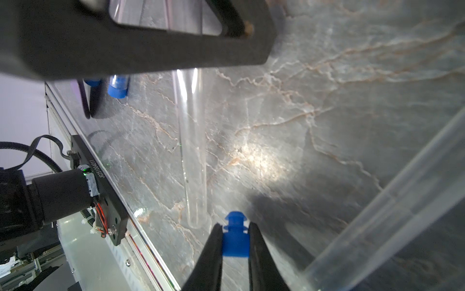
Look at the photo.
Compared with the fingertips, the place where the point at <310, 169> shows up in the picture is higher.
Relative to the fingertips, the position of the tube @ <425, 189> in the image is higher.
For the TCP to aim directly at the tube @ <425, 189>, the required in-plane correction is 72 millimeters to the right and 45 millimeters up.
